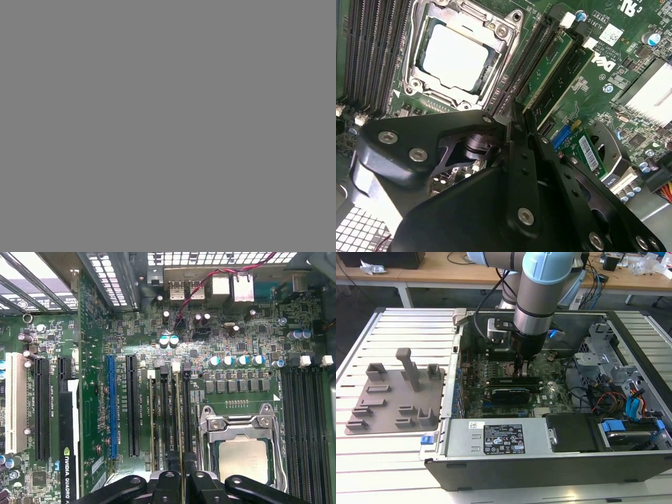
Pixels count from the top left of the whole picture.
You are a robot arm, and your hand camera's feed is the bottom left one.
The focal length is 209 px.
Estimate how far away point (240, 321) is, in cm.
19.8
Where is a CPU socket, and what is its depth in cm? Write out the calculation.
Position in the image: (241, 457)
Endpoints: (197, 449), (280, 446)
Span in pixels = √((280 - 197)² + (449 - 446)²) = 83 px
True span ≈ 7.5 cm
Distance from the camera = focal length × true span / span in pixels = 209 × 7.5 / 83 = 18.9 cm
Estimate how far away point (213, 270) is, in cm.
16.7
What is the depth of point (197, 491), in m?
0.097
